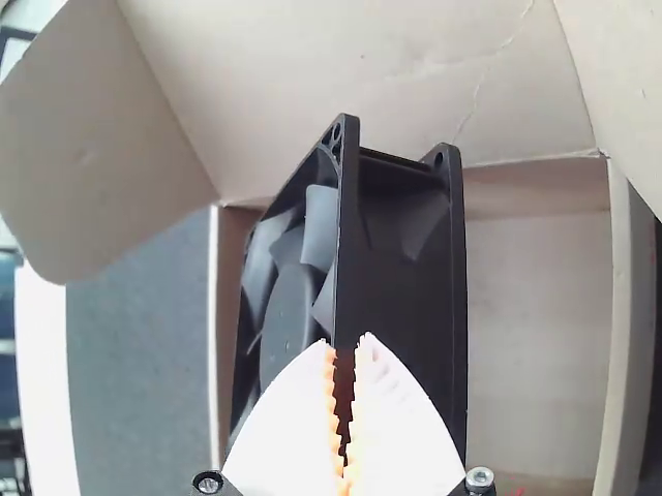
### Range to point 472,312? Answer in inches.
The photo places point 472,312 at a depth of 10.3 in.

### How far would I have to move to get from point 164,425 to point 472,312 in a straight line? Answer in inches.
The actual distance between point 164,425 and point 472,312 is close to 11.0 in.

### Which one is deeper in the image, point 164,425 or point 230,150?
In terms of distance to the camera, between point 230,150 and point 164,425 the larger belongs to point 164,425.

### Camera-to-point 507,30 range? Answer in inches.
Seen from the camera, point 507,30 lies at a depth of 5.4 in.

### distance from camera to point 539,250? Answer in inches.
The range from the camera to point 539,250 is 9.5 in.

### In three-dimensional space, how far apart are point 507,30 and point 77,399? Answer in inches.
The 3D distance between point 507,30 and point 77,399 comes to 22.1 in.

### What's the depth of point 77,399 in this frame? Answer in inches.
From the lens, point 77,399 is about 21.2 in away.

